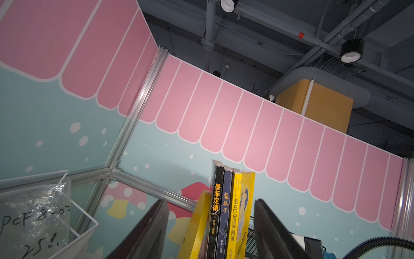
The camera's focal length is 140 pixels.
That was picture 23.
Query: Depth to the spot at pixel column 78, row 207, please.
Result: 32.6 centimeters
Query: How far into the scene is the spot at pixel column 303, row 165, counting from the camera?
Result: 65.4 centimeters
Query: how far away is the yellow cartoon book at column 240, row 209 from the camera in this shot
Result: 24.5 centimeters
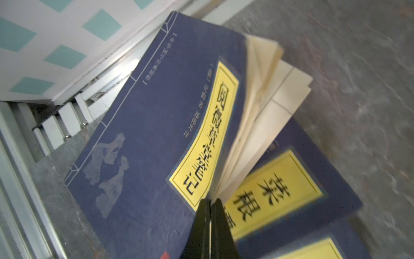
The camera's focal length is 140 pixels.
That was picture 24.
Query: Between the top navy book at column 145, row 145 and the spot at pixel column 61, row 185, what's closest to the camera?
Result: the top navy book at column 145, row 145
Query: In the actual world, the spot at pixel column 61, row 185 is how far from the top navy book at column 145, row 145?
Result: 12.0 centimeters
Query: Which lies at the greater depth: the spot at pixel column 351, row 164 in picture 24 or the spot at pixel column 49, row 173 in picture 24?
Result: the spot at pixel column 49, row 173 in picture 24
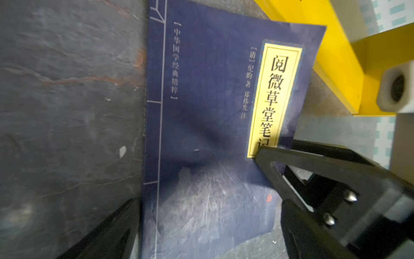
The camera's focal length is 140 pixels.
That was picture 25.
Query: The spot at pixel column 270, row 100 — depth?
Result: 13.0 centimeters
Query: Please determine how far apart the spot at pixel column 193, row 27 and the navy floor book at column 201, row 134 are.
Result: 7.2 centimeters
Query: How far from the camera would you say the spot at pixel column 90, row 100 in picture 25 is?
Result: 8.2 centimeters
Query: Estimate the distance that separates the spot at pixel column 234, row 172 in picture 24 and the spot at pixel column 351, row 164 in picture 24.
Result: 10.1 centimeters
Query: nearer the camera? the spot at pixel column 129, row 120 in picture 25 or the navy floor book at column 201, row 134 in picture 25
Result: the spot at pixel column 129, row 120 in picture 25
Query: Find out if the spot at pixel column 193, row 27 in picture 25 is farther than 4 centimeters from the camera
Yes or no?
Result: yes
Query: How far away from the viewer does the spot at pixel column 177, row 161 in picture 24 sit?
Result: 12.0 centimeters
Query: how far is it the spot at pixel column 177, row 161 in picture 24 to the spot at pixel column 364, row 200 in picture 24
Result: 15.5 centimeters
